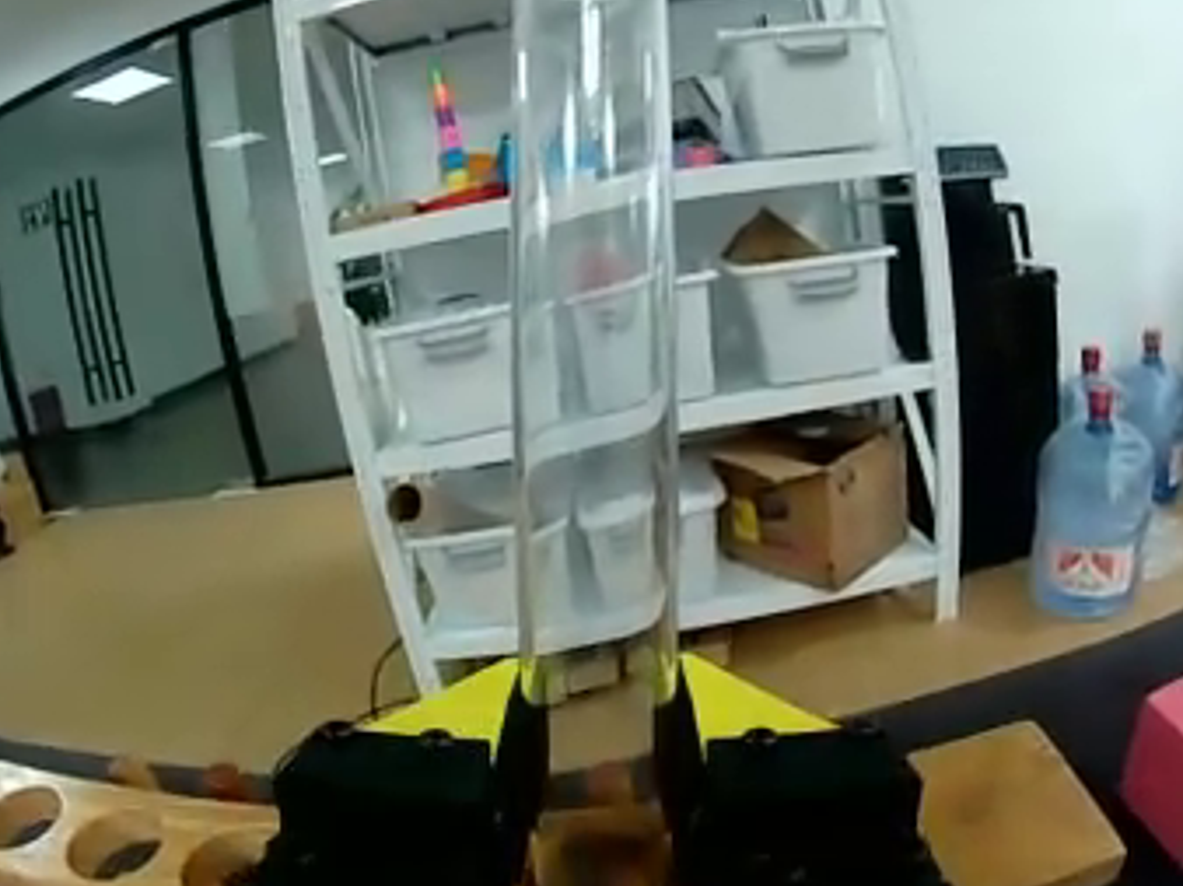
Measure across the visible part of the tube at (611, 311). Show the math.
Real size ≈ 2.2 cm
Endpoints: (512, 311), (670, 311)
Size in the image = 670 - 512 = 158 px
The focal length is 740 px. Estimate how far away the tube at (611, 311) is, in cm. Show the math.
Distance from the camera = focal length × real size / size in the image = 740 × 2.2 / 158 = 10.3 cm
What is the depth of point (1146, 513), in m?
1.256
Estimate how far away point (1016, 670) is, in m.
0.232
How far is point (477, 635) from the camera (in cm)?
145.6
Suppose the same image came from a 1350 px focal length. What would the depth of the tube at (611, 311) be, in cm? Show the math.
Distance from the camera = focal length × real size / size in the image = 1350 × 2.2 / 158 = 18.8 cm
